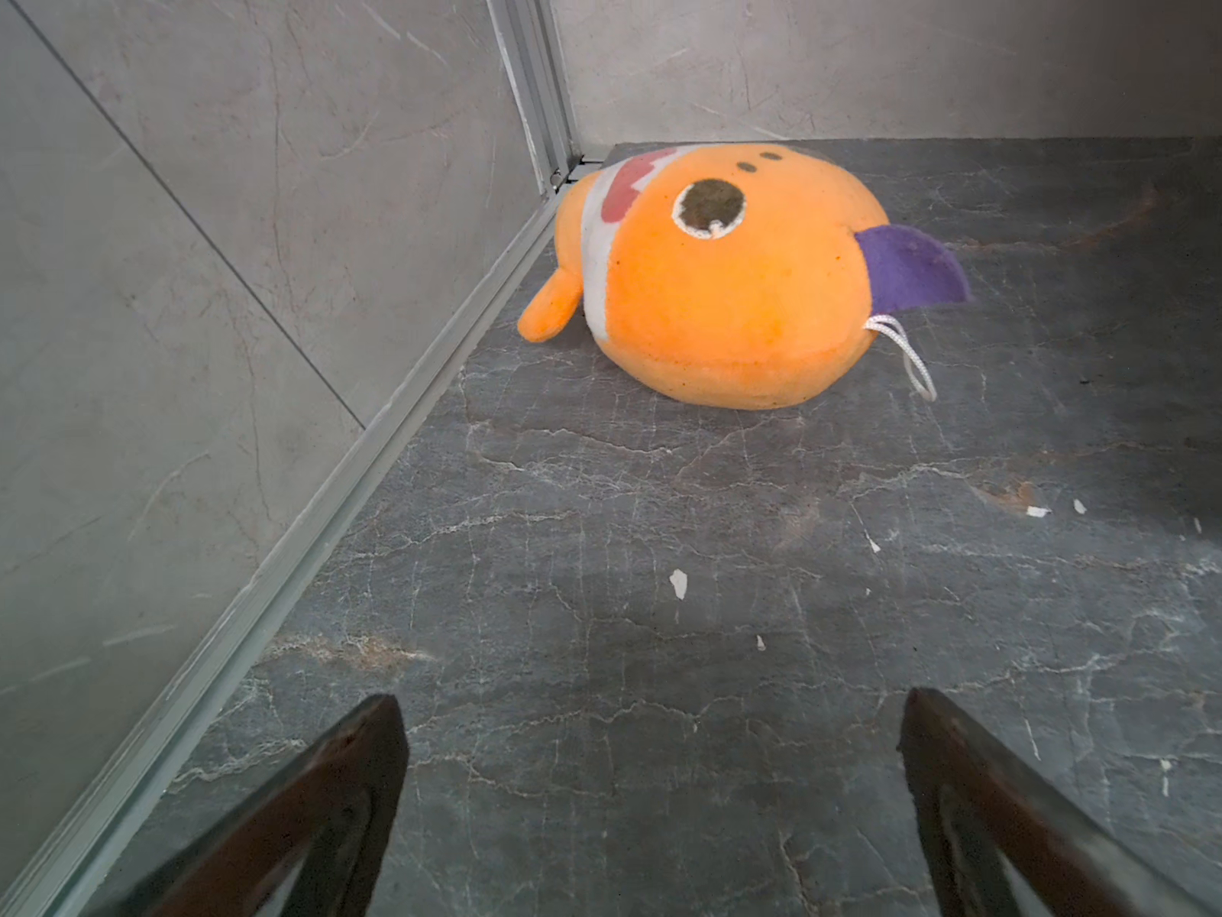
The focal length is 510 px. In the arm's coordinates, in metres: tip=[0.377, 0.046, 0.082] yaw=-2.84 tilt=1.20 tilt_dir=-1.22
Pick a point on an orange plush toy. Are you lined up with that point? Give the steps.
Orange plush toy: pixel (728, 301)
Going straight down, the gripper lands at: (684, 801)
Offset right in the image ~ 0.027 m
Offset up in the image ~ 0.112 m
Image right, in the arm's axes = (cos(yaw), sin(yaw)) = (cos(-2.84), sin(-2.84)) = (-0.955, -0.297)
Image up, in the arm's axes = (-sin(yaw), cos(yaw)) = (0.297, -0.955)
Move = offset right * image right + offset up * image up = 0.027 * (-0.955, -0.297) + 0.112 * (0.297, -0.955) = (0.007, -0.115) m
Goal = tip + move = (0.377, 0.046) + (0.007, -0.115) = (0.384, -0.069) m
Distance to move = sqrt(0.007**2 + (-0.115)**2) = 0.115 m
Lined up (within 0.02 m)? 0.115 >= 0.02, so no
